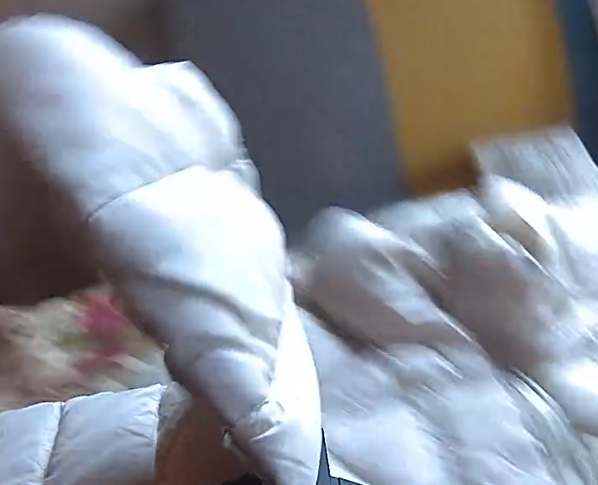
Estimate the distance between the camera and the point at <529, 22>.
=> Approximately 86.1 cm.
80 cm — is the point at <20, 372> closer than that to the camera? Yes or no?
=> Yes.
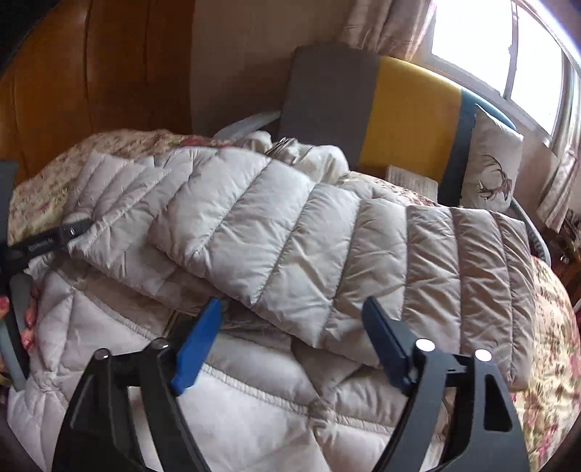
Estimate the distance between the camera and the point at <302, 194>.
=> Approximately 18.4 cm.
10 cm — is the point at <290, 214> closer than that to the camera? Yes or no?
=> No.
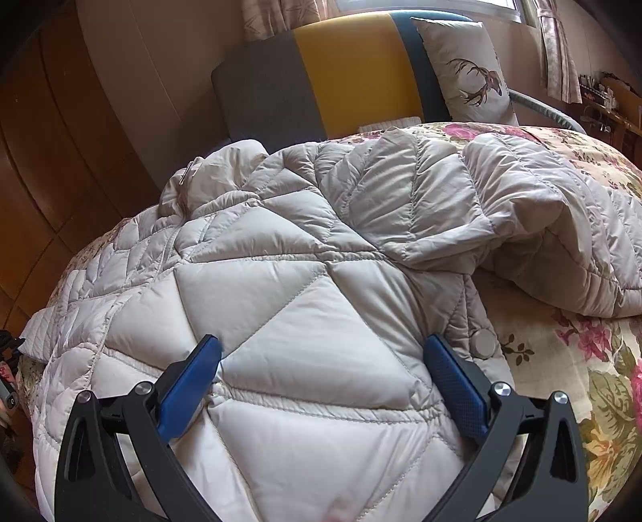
Estimate the distance between the camera and the point at <173, 172>.
=> Approximately 127.6 cm.
3 cm — is the point at <384, 455> closer than that to the camera? Yes or no?
=> No.
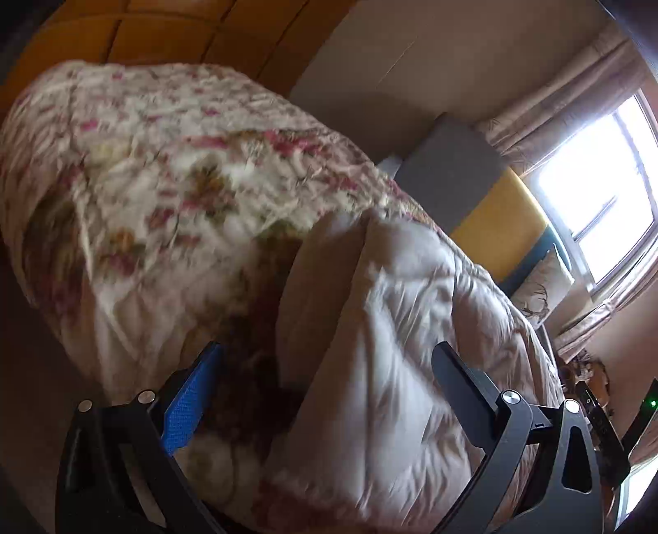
Estimate the distance between the camera and the point at <469, 118>.
=> Approximately 97.8 cm.
300 cm — is the point at <281, 90> closer than that to the camera? Yes or no?
=> Yes.
